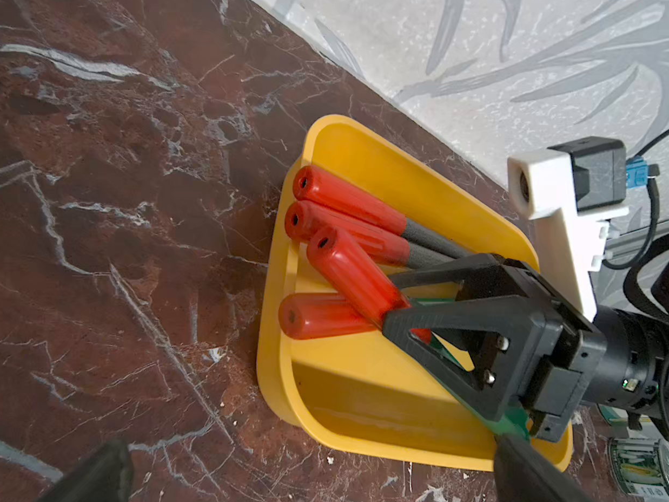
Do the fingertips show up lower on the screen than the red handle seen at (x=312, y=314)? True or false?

True.

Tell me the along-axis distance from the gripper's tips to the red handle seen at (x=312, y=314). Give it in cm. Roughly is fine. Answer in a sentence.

Looking down the gripper's axis, the fingertips are behind the red handle seen at (x=312, y=314) by 11 centimeters.

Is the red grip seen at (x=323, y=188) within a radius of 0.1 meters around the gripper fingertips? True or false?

False

